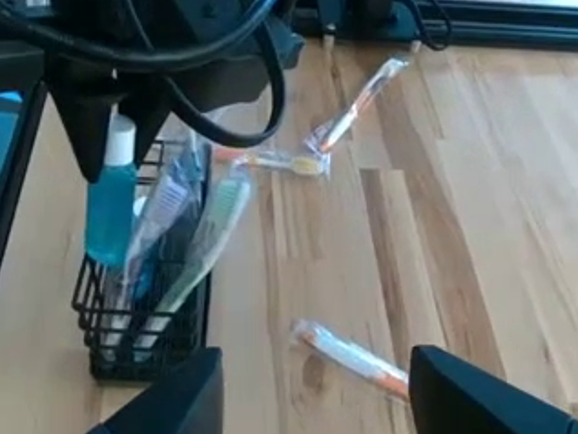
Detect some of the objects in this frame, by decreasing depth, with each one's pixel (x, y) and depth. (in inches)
- wrapped toothbrush: [323, 139]; 23.5 in
- wrapped toothbrush: [305, 165]; 22.5 in
- wrapped toothbrush: [352, 356]; 17.8 in
- black wire basket: [117, 341]; 15.3 in
- wrapped toothbrush: [174, 192]; 12.5 in
- wrapped toothbrush: [228, 197]; 12.2 in

